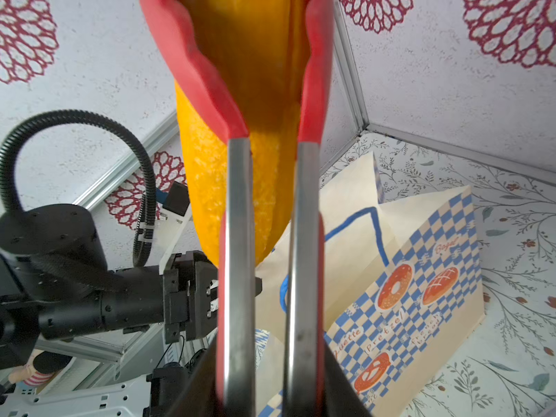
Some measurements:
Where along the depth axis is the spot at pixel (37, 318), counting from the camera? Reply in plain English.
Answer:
The camera sees the spot at pixel (37, 318) at a depth of 20.6 cm.
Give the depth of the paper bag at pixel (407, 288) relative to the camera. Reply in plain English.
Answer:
The depth of the paper bag at pixel (407, 288) is 24.2 cm.
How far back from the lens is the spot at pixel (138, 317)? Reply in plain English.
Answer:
Seen from the camera, the spot at pixel (138, 317) lies at a depth of 22.7 cm.
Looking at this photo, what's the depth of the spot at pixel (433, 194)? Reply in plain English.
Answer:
The picture puts the spot at pixel (433, 194) at a depth of 23.0 cm.
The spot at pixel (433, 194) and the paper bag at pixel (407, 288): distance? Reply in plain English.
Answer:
The 3D distance between the spot at pixel (433, 194) and the paper bag at pixel (407, 288) comes to 9.1 cm.
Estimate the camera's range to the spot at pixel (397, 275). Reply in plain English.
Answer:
Measured from the camera, the spot at pixel (397, 275) is 22.4 cm away.
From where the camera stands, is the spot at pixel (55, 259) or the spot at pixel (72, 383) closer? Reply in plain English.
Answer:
The spot at pixel (55, 259) and the spot at pixel (72, 383) differ in depth, and the closer of them is the spot at pixel (55, 259).
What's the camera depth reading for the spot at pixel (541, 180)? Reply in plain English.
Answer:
The estimated depth of the spot at pixel (541, 180) from the camera is 43.5 cm.
